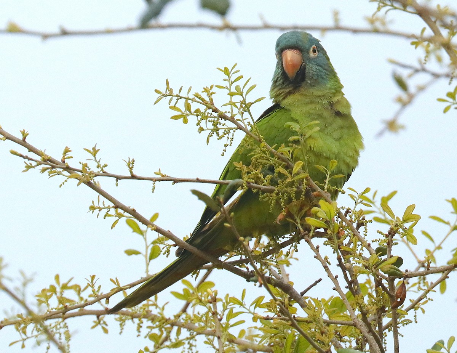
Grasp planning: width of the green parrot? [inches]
4.0 inches
